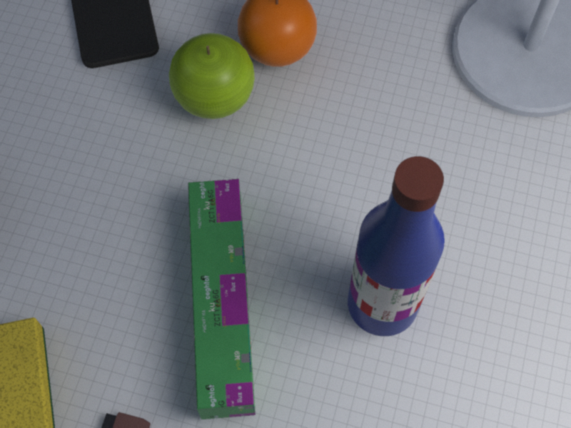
point-to-point distance the surface at [412, 195]–the box at [220, 301]:
23.1 centimetres
extra depth of the box at [220, 301] over the bottle at [397, 251]:
11.5 centimetres
depth to the surface at [352, 372]:
73.0 centimetres
the surface at [419, 419] depth from viewpoint:
71.4 centimetres
sensor-to-surface at [290, 334] distance:
74.4 centimetres
the surface at [193, 93] depth beyond the surface at [412, 195]:
23.8 centimetres
distance camera to the surface at [540, 107]:
81.8 centimetres
the surface at [219, 157] observed depth:
81.4 centimetres
